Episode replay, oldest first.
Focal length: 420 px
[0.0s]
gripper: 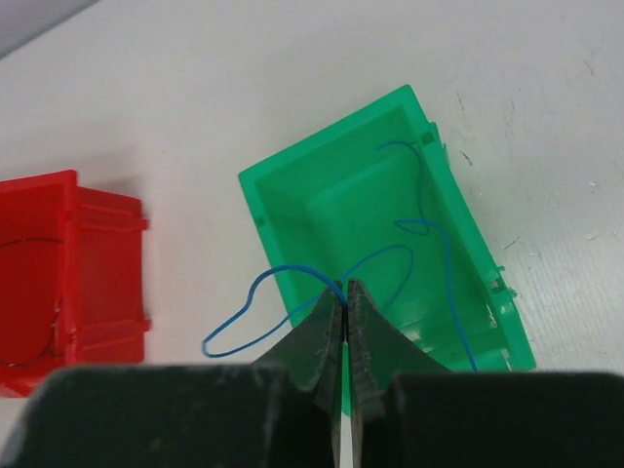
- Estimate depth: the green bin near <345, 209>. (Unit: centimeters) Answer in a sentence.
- Seen from the camera, the green bin near <345, 209> lies at a depth of 32.5 cm.
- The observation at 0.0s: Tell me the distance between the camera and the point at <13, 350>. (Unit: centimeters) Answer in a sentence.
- In camera coordinates, the point at <13, 350> has a depth of 38.3 cm.
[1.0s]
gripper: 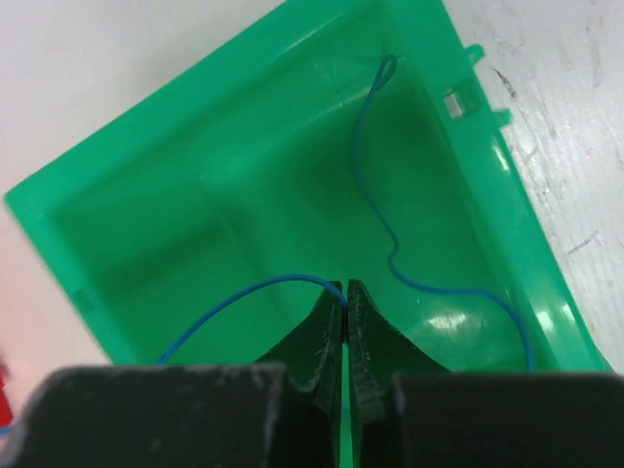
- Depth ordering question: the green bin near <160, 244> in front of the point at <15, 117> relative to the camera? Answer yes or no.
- yes
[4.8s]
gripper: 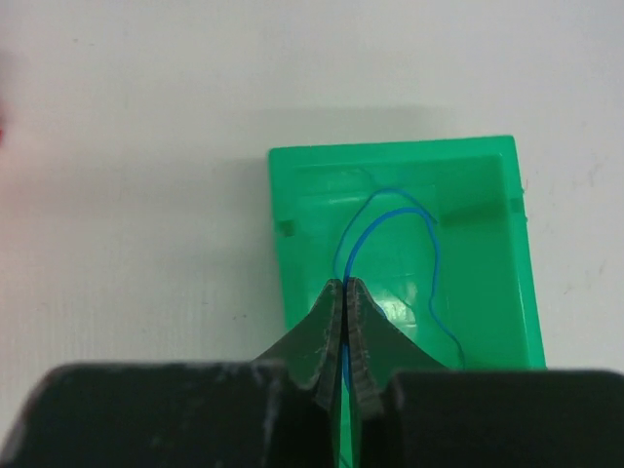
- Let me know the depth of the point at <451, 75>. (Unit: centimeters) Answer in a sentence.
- The camera depth at the point at <451, 75> is 28.4 cm.
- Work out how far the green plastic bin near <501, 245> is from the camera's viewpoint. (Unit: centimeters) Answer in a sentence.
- The green plastic bin near <501, 245> lies at roughly 20.2 cm from the camera.
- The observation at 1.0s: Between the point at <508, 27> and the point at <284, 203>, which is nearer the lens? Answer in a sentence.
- Comparing the point at <284, 203> with the point at <508, 27>, the nearer to the camera is the point at <508, 27>.
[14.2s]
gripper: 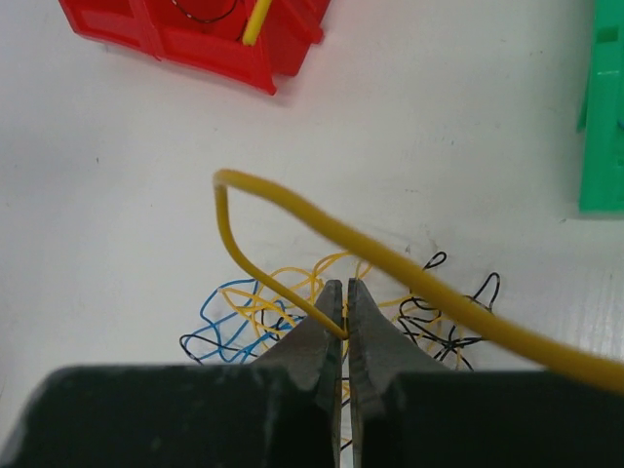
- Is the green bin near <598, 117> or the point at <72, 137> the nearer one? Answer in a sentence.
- Of the green bin near <598, 117> and the point at <72, 137>, the one in front from the camera's view is the green bin near <598, 117>.
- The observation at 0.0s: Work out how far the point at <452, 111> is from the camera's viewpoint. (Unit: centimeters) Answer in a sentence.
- Along the camera's viewing axis, the point at <452, 111> is 30.3 cm out.
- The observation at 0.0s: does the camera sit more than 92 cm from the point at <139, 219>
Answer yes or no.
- no
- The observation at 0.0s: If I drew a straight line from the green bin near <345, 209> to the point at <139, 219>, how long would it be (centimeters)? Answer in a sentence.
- The 3D distance between the green bin near <345, 209> and the point at <139, 219> comes to 18.8 cm.
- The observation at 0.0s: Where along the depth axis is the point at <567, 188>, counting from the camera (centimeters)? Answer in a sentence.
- The point at <567, 188> lies at roughly 27.0 cm from the camera.
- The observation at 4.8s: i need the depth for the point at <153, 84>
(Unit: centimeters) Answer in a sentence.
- The point at <153, 84> appears at a camera distance of 25.7 cm.
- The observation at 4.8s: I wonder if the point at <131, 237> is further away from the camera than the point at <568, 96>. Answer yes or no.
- no
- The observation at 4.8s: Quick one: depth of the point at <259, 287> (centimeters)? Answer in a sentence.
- The camera is separated from the point at <259, 287> by 25.5 cm.
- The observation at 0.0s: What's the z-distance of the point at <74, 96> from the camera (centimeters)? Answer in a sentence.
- The point at <74, 96> sits 44.4 cm from the camera.
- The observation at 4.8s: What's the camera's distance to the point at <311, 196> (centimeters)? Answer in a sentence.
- The estimated depth of the point at <311, 196> from the camera is 26.1 cm.
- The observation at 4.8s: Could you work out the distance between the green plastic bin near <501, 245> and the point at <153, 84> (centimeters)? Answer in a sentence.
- The Euclidean distance from the green plastic bin near <501, 245> to the point at <153, 84> measures 21.7 cm.
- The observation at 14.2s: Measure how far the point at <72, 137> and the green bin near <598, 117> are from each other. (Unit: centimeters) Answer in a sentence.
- The distance from the point at <72, 137> to the green bin near <598, 117> is 43.9 cm.
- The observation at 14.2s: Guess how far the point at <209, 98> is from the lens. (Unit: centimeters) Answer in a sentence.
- The camera depth at the point at <209, 98> is 35.0 cm.
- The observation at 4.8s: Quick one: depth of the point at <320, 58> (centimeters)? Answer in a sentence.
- From the look of it, the point at <320, 58> is 27.2 cm from the camera.
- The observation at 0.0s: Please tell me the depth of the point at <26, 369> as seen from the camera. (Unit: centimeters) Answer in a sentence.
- Along the camera's viewing axis, the point at <26, 369> is 38.5 cm out.
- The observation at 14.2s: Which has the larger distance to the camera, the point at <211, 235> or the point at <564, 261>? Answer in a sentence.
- Looking at the point at <211, 235> and the point at <564, 261>, the one further back is the point at <211, 235>.
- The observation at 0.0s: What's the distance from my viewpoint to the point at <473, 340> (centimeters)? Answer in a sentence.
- The camera is separated from the point at <473, 340> by 26.3 cm.
